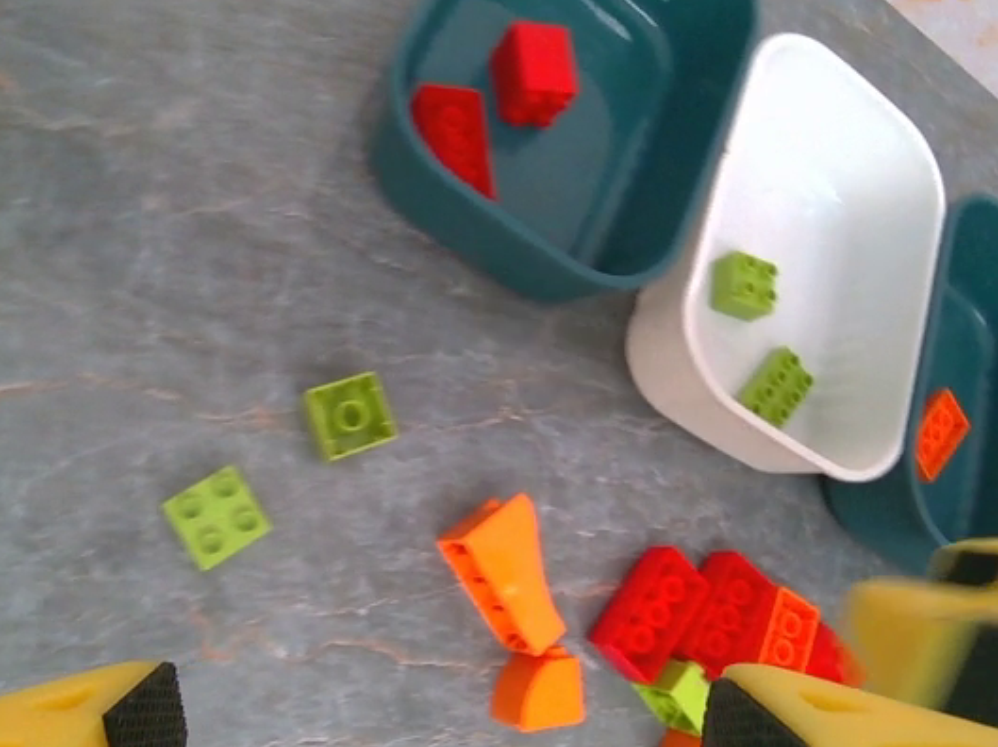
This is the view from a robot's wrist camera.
Looking at this image, is the gripper to the left of the orange curved brick at (x=538, y=689)? yes
Looking at this image, is the orange curved brick at (x=538, y=689) placed to the right or the left of the small green brick at (x=219, y=519)? right
left or right: the small red studded plastic brick at (x=642, y=623) position relative to gripper in the image? right
The orange curved brick at (x=538, y=689) remains still. In the picture, must the small green brick at (x=219, y=519) travel down or up to get to it? down
